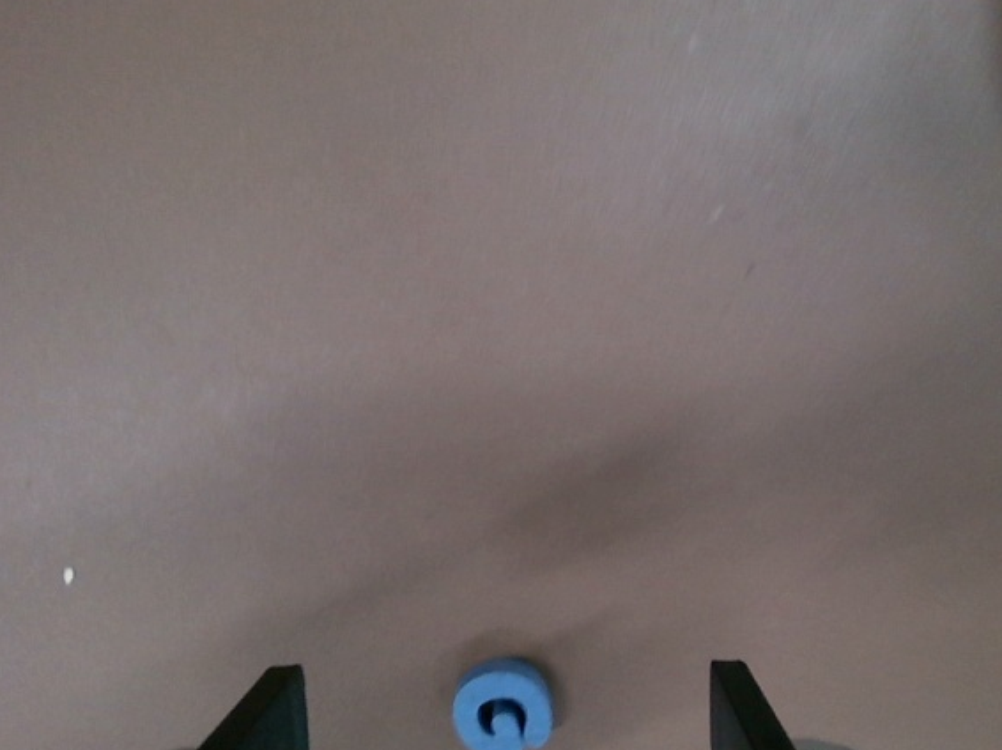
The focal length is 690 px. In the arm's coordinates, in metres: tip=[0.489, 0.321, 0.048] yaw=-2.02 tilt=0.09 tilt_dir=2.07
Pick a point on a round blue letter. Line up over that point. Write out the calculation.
Round blue letter: pixel (501, 706)
Spot straight below the gripper: (525, 583)
Gap right in the picture ≈ -0.009 m
Gap up in the picture ≈ -0.040 m
Picture right, in the arm's axes = (cos(yaw), sin(yaw)) = (cos(-2.02), sin(-2.02)) = (-0.434, -0.901)
Picture up, in the arm's axes = (-sin(yaw), cos(yaw)) = (0.901, -0.434)
Move = gap right × picture right + gap up × picture up = -0.009 × (-0.434, -0.901) + (-0.040) × (0.901, -0.434) = (-0.032, 0.025) m
Goal = tip + move = (0.489, 0.321) + (-0.032, 0.025) = (0.457, 0.346) m
Length of the move = √((-0.032)² + 0.025²) = 0.041 m
Lined up to begin with (within 0.02 m)? 0.041 ≥ 0.02, so no
